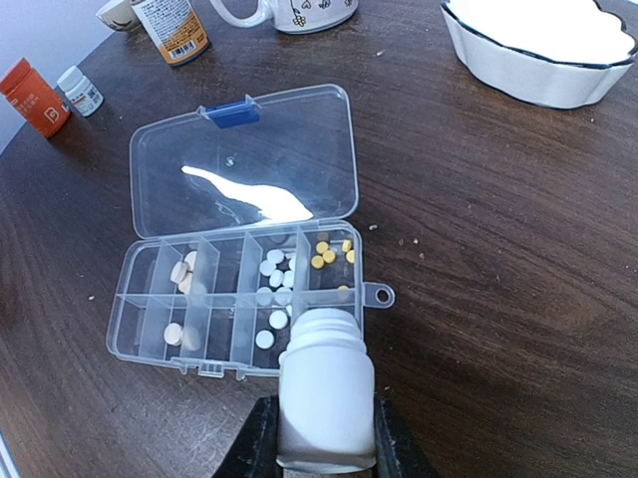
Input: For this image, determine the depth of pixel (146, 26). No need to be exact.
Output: roughly 26 centimeters
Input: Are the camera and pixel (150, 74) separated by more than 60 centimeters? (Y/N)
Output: N
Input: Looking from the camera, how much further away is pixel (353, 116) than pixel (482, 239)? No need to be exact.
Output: roughly 6 centimeters
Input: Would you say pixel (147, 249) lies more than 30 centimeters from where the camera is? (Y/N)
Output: N
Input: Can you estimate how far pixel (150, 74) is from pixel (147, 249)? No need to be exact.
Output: roughly 26 centimeters
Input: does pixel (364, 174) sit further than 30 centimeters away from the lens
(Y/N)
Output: N
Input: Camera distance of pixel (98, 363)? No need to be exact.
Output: roughly 16 centimeters
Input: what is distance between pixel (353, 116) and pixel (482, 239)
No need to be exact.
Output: roughly 11 centimeters
